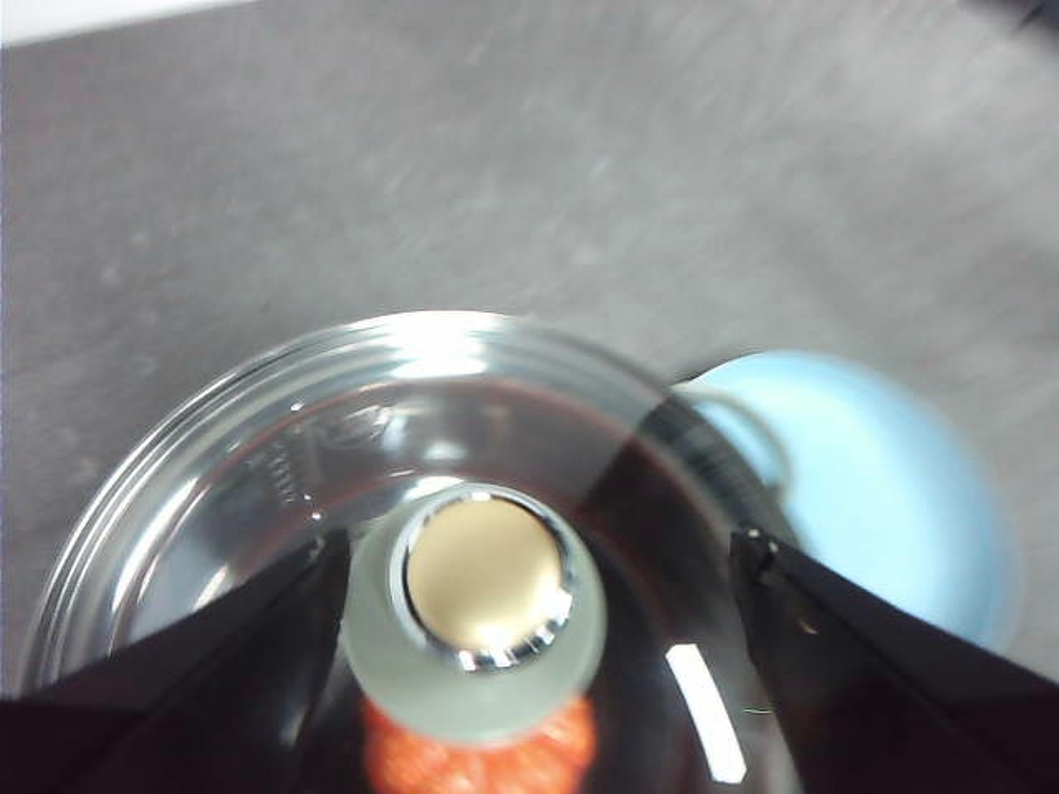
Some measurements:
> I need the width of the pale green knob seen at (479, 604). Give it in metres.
0.041 meters
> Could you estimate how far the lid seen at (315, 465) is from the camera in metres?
0.269 meters
